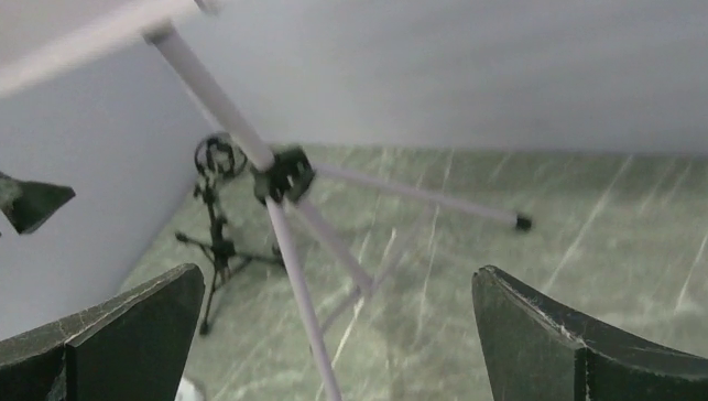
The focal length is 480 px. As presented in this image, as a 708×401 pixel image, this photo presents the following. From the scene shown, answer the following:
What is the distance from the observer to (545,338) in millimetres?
91

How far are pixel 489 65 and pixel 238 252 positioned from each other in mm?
456

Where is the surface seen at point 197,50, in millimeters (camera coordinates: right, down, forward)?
(-283, -271, 868)

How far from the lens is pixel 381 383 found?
54.6 cm

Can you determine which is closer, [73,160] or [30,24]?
[30,24]

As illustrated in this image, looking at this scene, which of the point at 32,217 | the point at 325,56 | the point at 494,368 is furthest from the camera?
the point at 325,56

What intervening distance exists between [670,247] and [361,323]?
0.362m

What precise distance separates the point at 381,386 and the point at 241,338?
0.775 feet

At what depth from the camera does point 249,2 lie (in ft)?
2.355

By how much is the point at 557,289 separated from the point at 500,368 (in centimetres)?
45.4

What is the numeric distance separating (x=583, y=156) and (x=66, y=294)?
863 mm

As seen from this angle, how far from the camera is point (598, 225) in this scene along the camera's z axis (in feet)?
1.829

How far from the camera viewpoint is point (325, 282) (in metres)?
0.678

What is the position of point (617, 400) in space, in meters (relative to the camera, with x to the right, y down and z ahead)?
(0.038, 0.029, 0.067)

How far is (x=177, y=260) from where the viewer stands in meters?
0.860

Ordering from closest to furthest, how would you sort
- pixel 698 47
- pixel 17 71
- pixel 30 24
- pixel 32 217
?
pixel 30 24 < pixel 17 71 < pixel 698 47 < pixel 32 217

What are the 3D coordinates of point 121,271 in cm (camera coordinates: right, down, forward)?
(-44.5, 13.6, 90.9)

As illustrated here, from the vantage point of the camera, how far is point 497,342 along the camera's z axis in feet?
0.402

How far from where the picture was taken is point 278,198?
431 mm

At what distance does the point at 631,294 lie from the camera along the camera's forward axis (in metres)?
0.492

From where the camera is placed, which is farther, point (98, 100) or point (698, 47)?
point (98, 100)

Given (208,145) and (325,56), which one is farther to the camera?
(208,145)

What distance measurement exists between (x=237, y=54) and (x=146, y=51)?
0.222m
